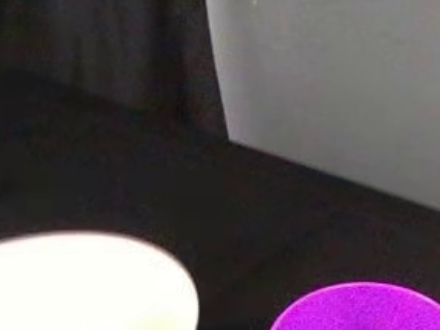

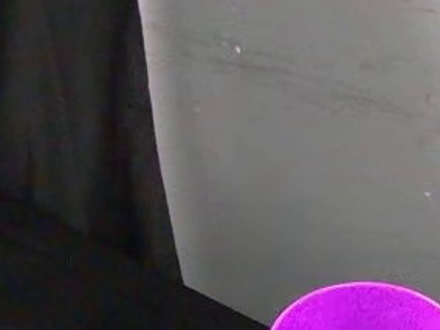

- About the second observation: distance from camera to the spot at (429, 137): 74 cm
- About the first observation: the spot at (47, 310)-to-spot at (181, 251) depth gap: 13 cm
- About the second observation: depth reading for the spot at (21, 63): 95 cm
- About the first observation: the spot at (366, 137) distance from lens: 85 cm
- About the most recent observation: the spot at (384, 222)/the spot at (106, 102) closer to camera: The spot at (384, 222)
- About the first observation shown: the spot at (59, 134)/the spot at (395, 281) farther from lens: The spot at (59, 134)
